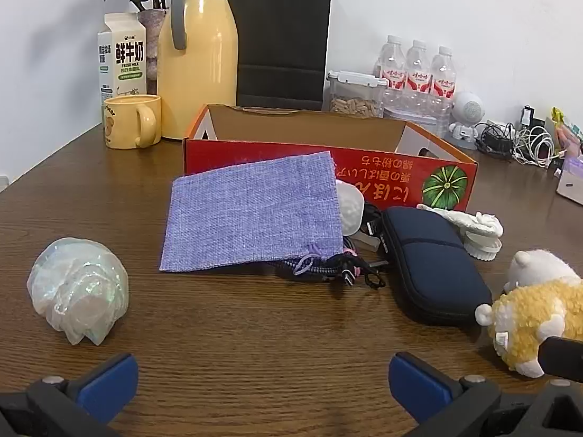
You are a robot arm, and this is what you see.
[request] Which is nearer the right edge of the frame, the purple woven drawstring pouch at pixel 277,209 or the yellow mug at pixel 133,116?
[reply] the purple woven drawstring pouch
[request] Sharing only one half of the picture, right or left, which half would mostly leave out the yellow mug at pixel 133,116?
[reply] right
[request] Working up from the photo's lower edge, would the purple woven drawstring pouch at pixel 277,209 be met sooner than the yellow mug at pixel 133,116?
[reply] yes
